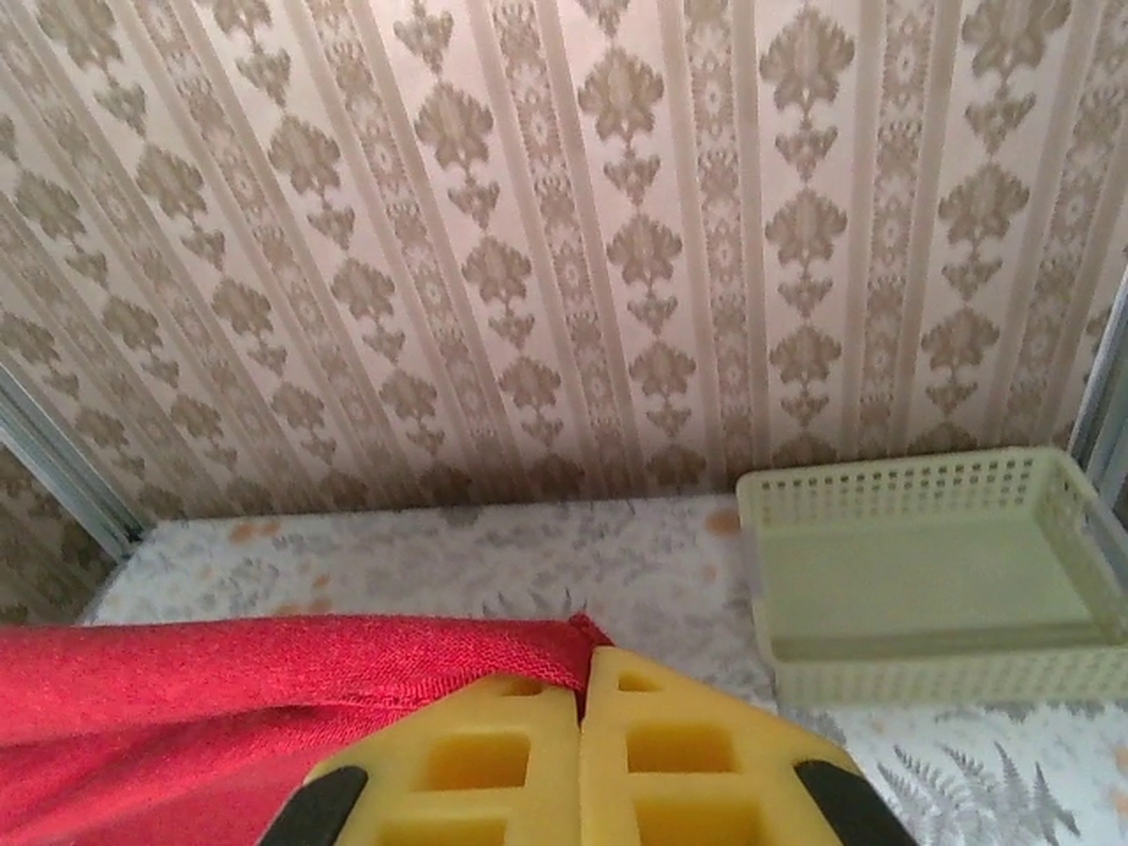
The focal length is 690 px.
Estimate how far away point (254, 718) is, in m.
0.109
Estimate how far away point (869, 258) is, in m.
0.605
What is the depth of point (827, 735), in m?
0.551
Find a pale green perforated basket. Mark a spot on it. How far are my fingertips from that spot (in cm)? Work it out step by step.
Where the fingertips would meet: at (577, 684), depth ≈ 9.3 cm
Pale green perforated basket: at (952, 670), depth ≈ 50.8 cm
Ahead = object depth - fingertip depth = 50.8 - 9.3 = 41.5 cm
Right of the fingertips ≈ 28.5 cm
Down from the fingertips ≈ 14.9 cm
Straight-line distance = sqrt(ahead^2 + right^2 + down^2) = sqrt(41.5^2 + 28.5^2 + 14.9^2) = 52.5 cm
